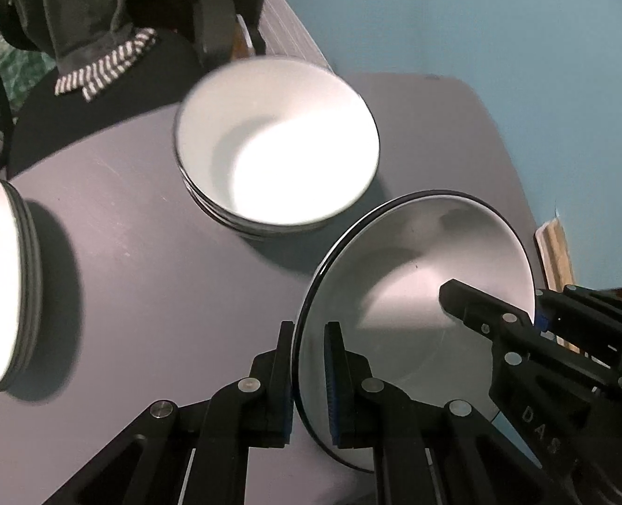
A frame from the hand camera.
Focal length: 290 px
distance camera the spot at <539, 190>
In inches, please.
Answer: 11.1 in
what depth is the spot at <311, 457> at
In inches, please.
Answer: 7.4 in
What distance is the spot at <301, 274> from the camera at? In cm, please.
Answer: 21.2 cm
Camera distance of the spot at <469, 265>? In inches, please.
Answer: 5.0 in
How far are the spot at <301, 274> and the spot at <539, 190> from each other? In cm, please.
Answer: 33.1 cm
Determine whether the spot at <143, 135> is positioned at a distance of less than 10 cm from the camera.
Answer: nope
